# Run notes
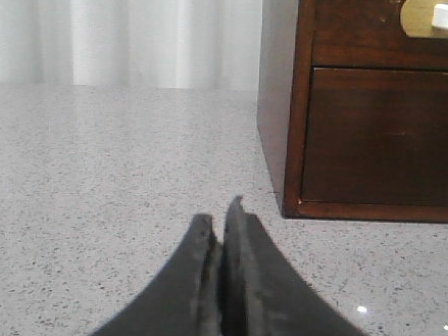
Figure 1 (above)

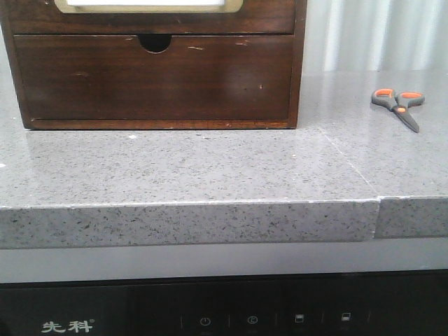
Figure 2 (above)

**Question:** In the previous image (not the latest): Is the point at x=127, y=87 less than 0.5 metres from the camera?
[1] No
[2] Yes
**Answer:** [1]

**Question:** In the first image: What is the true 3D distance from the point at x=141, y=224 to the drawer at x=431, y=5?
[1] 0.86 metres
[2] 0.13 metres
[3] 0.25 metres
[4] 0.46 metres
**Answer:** [3]

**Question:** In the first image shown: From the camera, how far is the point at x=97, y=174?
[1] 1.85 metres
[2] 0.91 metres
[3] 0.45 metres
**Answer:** [3]

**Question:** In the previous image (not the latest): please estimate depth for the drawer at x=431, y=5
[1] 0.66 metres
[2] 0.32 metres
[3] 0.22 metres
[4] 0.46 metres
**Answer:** [2]

